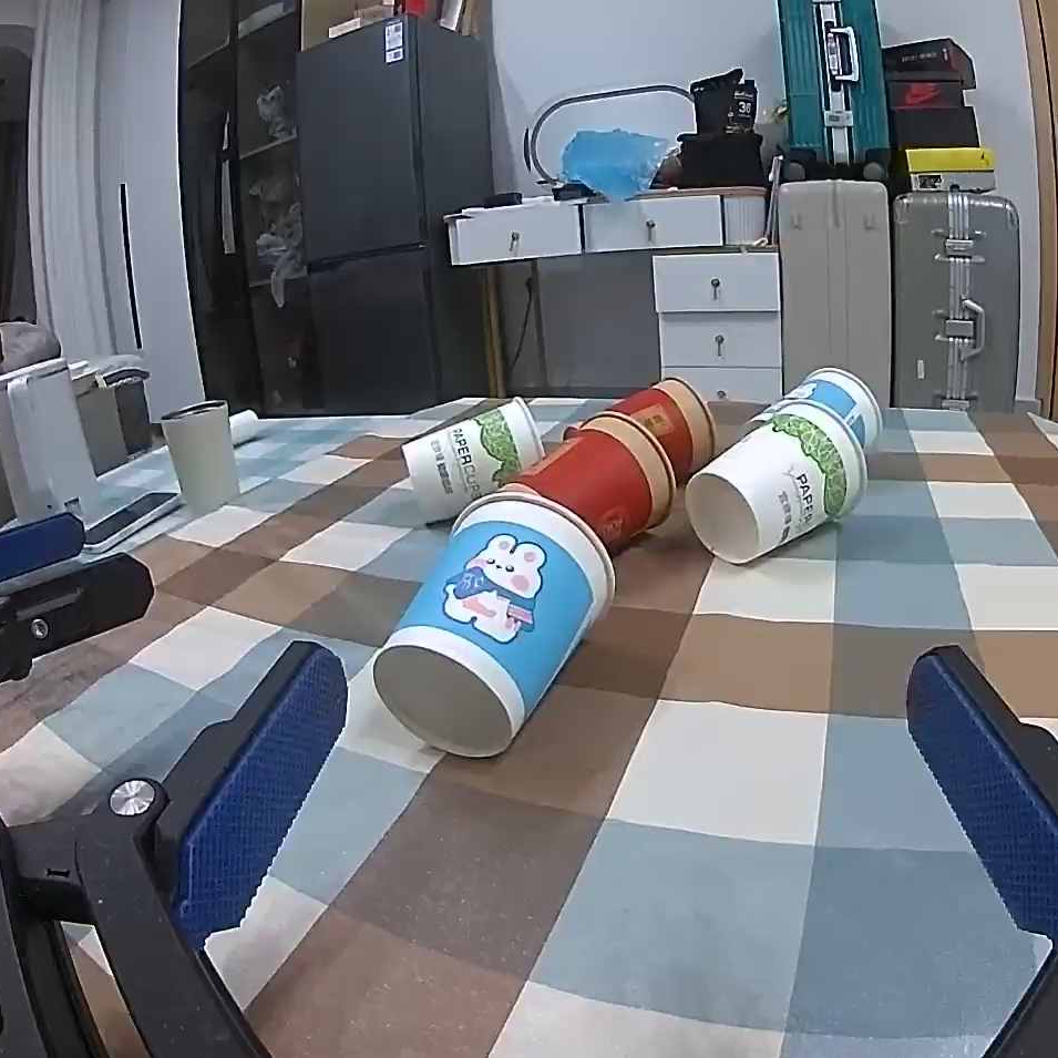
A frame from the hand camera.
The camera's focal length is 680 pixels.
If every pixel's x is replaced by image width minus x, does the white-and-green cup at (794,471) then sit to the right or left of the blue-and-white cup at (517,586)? left
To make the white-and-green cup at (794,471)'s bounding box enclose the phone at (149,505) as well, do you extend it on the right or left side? left
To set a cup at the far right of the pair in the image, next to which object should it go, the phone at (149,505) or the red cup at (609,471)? the red cup
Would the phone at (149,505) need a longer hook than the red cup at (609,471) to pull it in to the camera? yes
